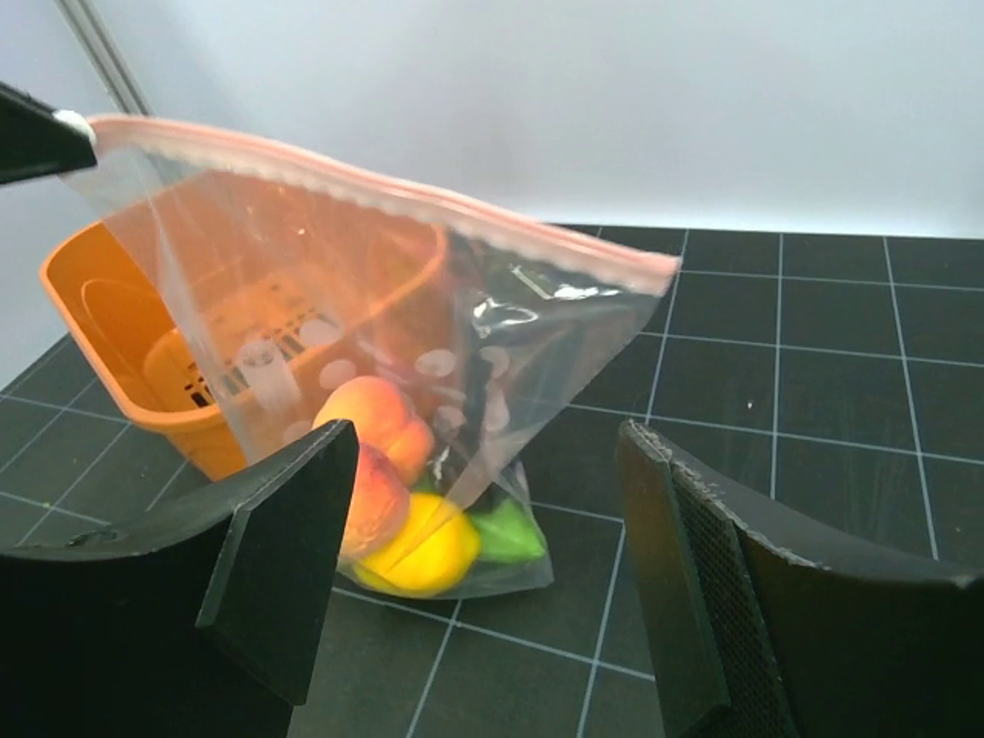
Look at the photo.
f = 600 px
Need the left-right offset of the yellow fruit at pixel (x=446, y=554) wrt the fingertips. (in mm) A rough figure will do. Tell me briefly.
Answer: 25 millimeters to the left or so.
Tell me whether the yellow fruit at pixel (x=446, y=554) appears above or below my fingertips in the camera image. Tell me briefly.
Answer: The yellow fruit at pixel (x=446, y=554) appears below the fingertips in the camera image.
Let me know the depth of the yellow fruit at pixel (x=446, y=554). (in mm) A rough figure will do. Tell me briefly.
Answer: 351 millimeters, roughly.
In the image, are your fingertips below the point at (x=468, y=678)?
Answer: No.
